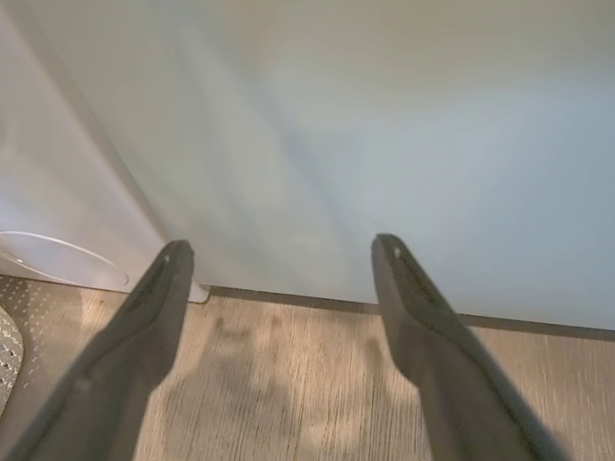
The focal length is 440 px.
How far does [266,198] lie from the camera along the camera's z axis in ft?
0.729

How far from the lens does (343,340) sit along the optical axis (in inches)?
15.90

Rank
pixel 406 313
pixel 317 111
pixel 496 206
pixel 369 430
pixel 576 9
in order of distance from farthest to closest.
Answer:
1. pixel 369 430
2. pixel 496 206
3. pixel 317 111
4. pixel 576 9
5. pixel 406 313

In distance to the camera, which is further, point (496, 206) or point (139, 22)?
point (496, 206)

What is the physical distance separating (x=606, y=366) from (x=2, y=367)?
1.712 feet

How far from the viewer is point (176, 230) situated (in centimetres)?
26.6

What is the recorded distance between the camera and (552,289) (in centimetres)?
27.3

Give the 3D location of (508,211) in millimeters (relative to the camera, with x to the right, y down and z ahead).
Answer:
(94, -9, 206)

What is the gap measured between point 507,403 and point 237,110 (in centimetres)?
13.6

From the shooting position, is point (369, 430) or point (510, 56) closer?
point (510, 56)

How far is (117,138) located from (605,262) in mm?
257

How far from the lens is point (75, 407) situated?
63 mm

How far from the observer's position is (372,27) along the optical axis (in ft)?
0.421

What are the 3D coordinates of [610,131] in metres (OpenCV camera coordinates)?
(0.108, -0.035, 0.154)

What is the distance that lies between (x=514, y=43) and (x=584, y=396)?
0.360 metres

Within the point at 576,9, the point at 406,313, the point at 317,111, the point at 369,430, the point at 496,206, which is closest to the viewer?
the point at 406,313

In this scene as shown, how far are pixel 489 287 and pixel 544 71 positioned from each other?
174 mm

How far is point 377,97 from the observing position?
0.154m

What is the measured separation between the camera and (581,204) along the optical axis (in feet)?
0.638

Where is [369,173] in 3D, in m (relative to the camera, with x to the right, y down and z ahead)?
(0.028, -0.025, 0.193)

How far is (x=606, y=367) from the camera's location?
386mm

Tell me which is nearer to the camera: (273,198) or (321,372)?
(273,198)

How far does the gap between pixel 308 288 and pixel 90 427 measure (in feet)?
0.854
